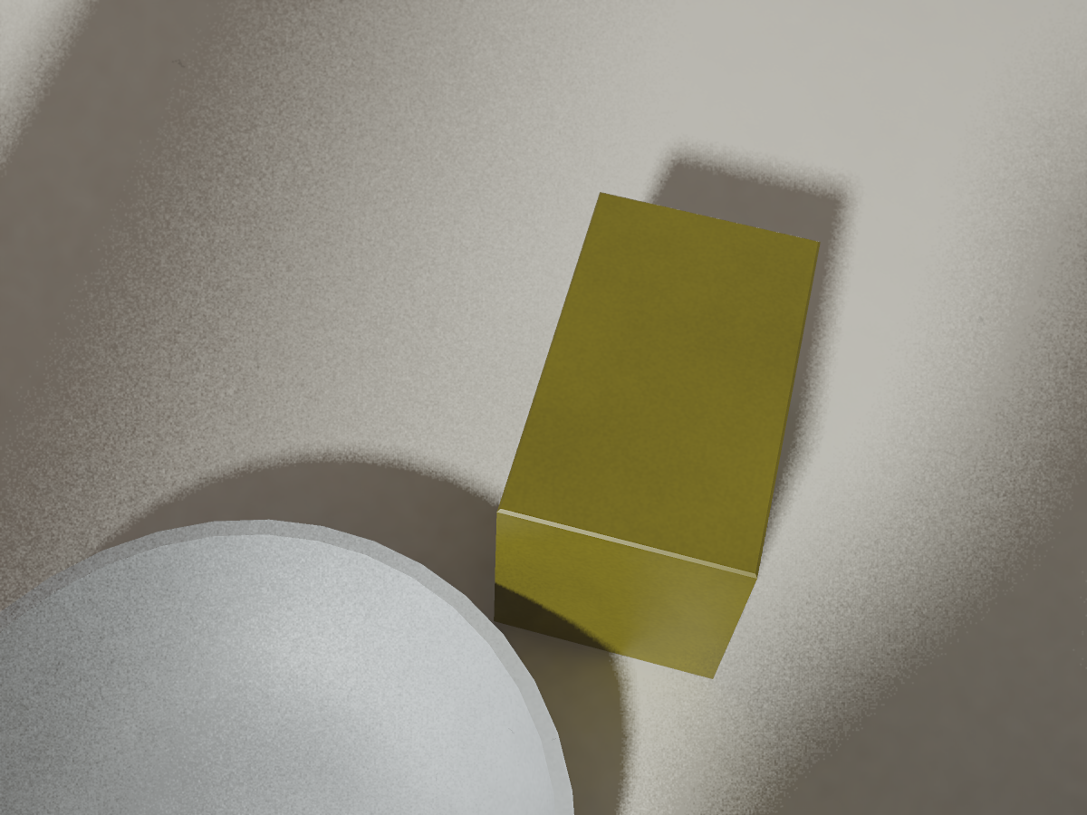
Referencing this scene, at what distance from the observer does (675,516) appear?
20.6 cm

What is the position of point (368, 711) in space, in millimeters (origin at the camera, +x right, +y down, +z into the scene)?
(-32, 55, 228)

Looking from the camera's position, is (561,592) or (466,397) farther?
(466,397)

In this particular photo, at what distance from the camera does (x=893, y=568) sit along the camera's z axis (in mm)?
254

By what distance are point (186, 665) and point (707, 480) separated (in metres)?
0.100

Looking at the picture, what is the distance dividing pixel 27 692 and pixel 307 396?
0.083 meters

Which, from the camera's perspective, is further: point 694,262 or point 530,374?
point 530,374

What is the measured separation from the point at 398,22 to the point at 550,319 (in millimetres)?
104

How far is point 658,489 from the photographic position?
209mm

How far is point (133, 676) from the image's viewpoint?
22.6 cm

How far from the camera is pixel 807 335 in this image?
0.935ft

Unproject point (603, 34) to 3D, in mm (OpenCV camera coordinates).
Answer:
(16, -99, 335)

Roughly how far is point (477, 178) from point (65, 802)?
166 millimetres

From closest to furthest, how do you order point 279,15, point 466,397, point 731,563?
1. point 731,563
2. point 466,397
3. point 279,15

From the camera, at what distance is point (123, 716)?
0.739 feet

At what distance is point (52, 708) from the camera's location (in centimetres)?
22.0

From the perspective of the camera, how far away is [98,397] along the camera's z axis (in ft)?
0.879
